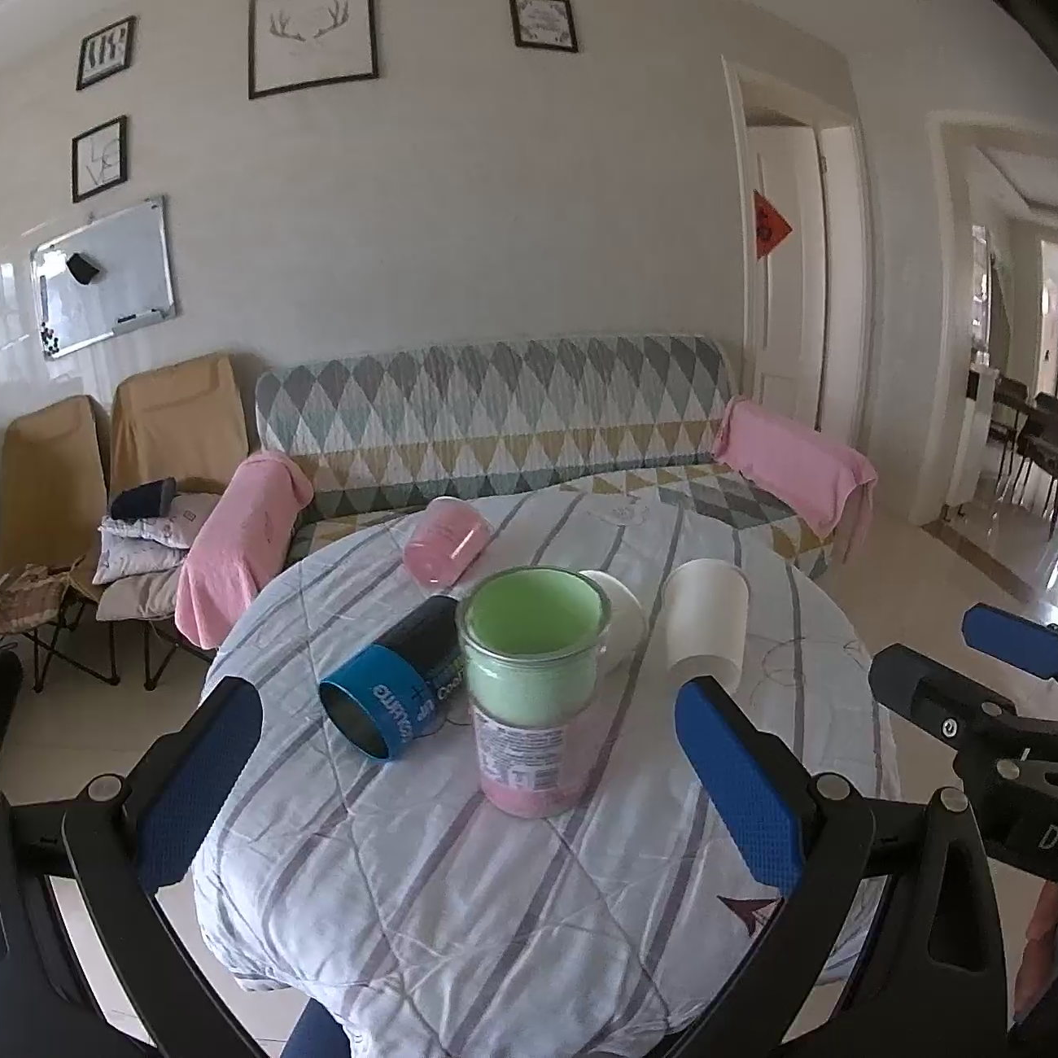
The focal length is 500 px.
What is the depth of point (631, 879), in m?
0.204
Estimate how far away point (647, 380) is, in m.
1.488
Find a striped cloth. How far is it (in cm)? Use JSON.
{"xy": [437, 920], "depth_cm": 19.5}
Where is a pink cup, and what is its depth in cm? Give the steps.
Location: (451, 534)
Opposite edges: (414, 576), (473, 507)
Size in the image = √((473 - 414)² + (576 - 507)²) = 91 px
Actual size ≈ 8.6 cm
Distance = focal length · actual size / size in the image = 500 · 8.6 / 91 = 47.3 cm
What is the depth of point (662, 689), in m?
0.325
